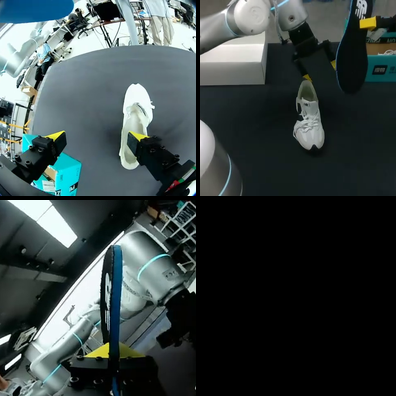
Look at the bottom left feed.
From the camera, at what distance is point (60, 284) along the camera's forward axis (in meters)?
5.18

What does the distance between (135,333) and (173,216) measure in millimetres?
3581

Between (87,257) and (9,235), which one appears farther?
(87,257)

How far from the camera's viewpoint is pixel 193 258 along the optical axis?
3400 mm

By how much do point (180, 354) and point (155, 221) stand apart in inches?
204.37

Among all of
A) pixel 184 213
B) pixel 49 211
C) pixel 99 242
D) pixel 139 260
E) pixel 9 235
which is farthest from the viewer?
pixel 99 242

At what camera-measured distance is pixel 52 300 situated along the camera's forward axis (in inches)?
207.99

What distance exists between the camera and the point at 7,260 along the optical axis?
6.806 ft

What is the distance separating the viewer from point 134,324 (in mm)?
1674

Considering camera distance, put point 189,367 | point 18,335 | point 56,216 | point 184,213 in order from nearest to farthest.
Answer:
point 189,367 < point 56,216 < point 184,213 < point 18,335

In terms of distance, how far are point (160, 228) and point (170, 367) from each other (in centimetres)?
510.9

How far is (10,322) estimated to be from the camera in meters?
4.16

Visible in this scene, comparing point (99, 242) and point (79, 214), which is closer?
point (79, 214)

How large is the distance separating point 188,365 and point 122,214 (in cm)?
549.0

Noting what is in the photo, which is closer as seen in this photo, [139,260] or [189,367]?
[139,260]

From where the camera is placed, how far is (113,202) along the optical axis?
3721mm

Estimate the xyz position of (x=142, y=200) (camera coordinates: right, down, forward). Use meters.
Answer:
(1.456, -3.476, 3.600)

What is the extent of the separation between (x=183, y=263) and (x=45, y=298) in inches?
210.62

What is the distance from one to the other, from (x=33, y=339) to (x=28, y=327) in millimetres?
676

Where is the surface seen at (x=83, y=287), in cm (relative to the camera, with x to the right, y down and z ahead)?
(-56.0, -38.4, 506.9)

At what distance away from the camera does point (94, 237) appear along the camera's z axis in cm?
480.4

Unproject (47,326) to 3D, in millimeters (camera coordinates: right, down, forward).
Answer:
(-2222, 1203, 5422)

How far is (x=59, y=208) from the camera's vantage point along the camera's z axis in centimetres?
237.1
